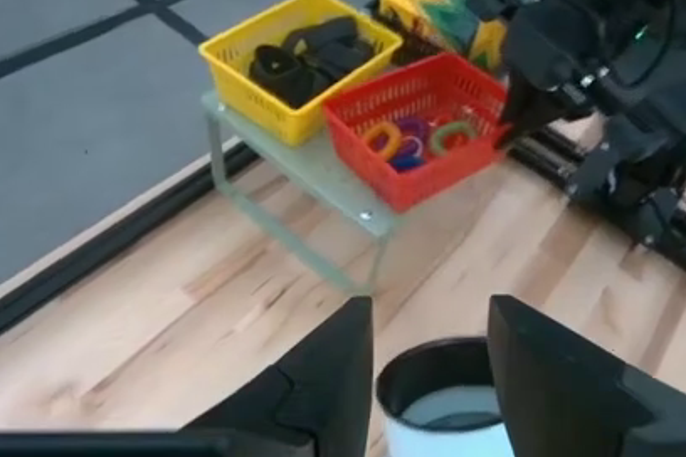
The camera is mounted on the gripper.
[request] how far the red basket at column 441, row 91 from gripper fingers
[reply] 42.4 cm.
